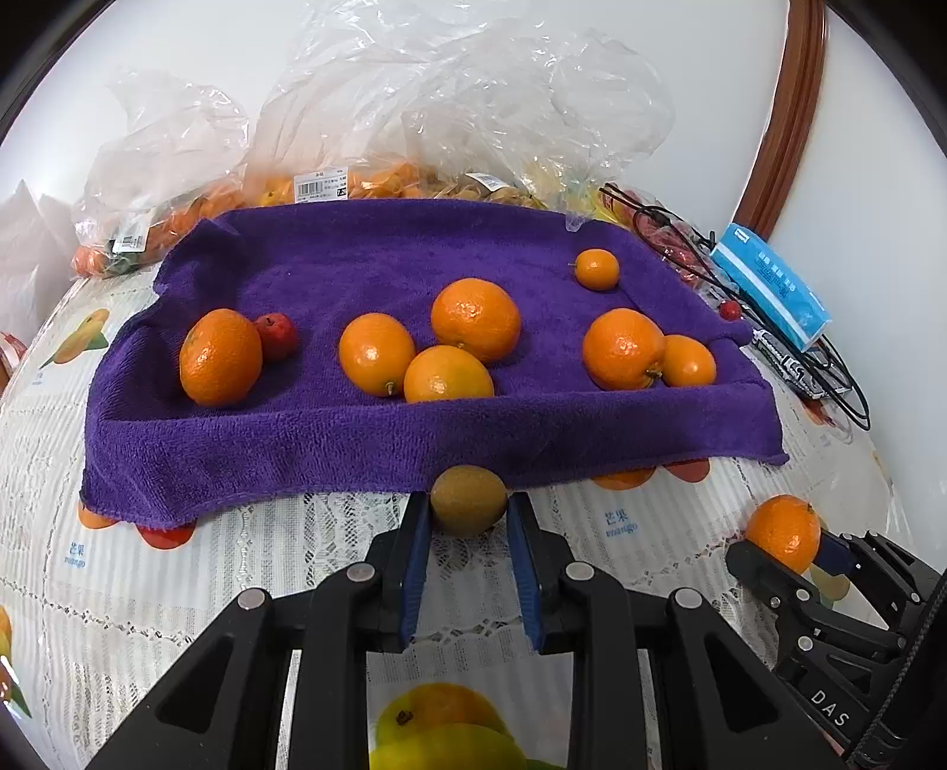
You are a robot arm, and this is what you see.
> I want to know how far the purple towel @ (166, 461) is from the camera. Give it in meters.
Around 0.089 meters.
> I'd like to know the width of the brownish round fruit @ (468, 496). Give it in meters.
It measures about 0.025 meters.
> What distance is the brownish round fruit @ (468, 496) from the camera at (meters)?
Maybe 0.111 meters.
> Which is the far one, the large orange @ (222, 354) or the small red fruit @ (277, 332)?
Probably the small red fruit.
